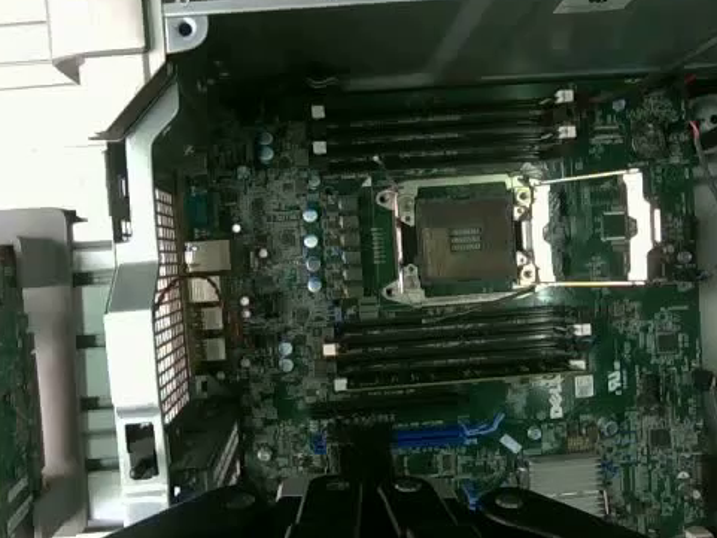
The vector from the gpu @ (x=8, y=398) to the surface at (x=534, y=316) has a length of 30.1 centimetres.
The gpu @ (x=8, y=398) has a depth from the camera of 29.9 centimetres.
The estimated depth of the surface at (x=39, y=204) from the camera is 35.7 centimetres.
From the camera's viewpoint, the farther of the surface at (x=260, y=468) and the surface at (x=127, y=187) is the surface at (x=260, y=468).
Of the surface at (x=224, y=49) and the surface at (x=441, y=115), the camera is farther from the surface at (x=441, y=115).
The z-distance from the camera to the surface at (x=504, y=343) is 36.0 centimetres.
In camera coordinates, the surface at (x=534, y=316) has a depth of 36.1 centimetres.
